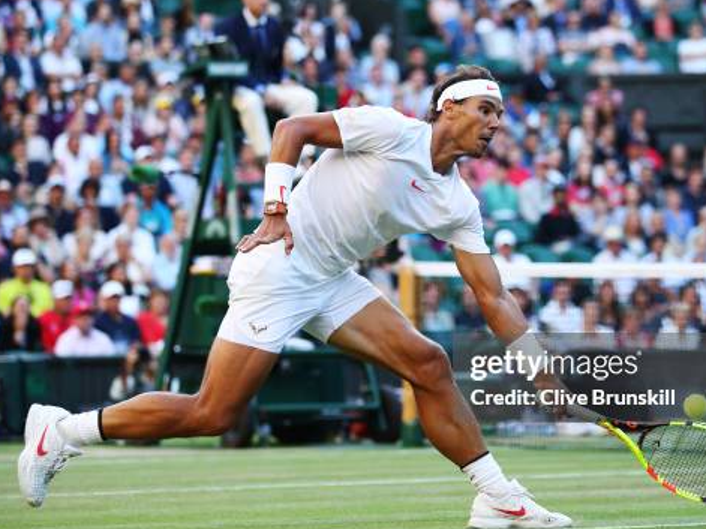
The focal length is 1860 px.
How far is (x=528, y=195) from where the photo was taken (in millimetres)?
25532

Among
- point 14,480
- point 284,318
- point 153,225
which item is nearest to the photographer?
point 284,318

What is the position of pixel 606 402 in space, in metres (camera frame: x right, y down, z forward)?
(2.24, 1.22, 16.44)

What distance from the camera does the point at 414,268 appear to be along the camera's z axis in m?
17.3

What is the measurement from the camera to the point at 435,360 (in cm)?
942

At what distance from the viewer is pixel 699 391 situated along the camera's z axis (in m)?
16.1

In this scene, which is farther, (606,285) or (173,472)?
(606,285)

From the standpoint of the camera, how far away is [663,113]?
97.0 ft

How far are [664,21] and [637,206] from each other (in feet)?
20.3

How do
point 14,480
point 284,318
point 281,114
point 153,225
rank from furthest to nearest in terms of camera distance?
point 153,225 > point 281,114 > point 14,480 > point 284,318

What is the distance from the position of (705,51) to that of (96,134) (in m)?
11.2

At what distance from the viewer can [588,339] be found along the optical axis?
17.4 meters

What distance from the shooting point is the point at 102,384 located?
1953cm

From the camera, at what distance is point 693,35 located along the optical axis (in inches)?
1188

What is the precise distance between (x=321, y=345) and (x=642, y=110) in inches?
477

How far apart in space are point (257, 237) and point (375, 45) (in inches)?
745

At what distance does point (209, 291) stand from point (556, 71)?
42.4 ft

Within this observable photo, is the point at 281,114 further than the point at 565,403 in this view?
Yes

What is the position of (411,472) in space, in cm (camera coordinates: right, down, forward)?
(42, 151, 1352)

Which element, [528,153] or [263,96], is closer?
[263,96]

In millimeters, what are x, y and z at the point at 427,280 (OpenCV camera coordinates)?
(734, 162, 18259)

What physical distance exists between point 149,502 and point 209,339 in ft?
21.7

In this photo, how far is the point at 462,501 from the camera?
11.0 metres
